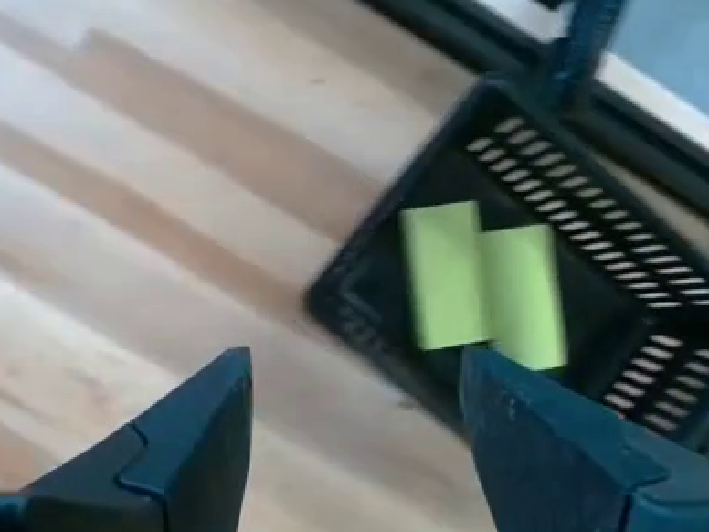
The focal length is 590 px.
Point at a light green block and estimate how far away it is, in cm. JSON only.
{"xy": [439, 229], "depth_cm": 25.2}
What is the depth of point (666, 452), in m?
0.07
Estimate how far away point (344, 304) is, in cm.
26.4
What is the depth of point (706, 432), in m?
0.23
